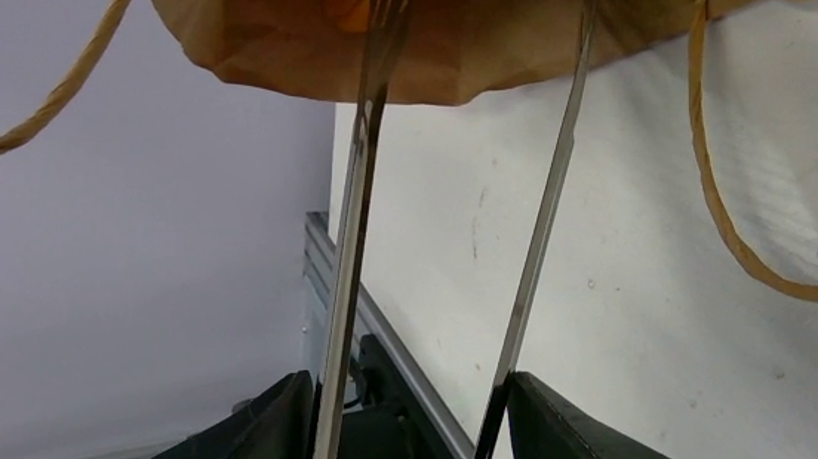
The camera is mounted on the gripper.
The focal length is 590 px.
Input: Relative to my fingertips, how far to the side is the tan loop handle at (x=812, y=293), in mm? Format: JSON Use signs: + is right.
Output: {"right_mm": 117}
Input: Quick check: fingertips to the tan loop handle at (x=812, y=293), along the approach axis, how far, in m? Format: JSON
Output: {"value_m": 0.025}
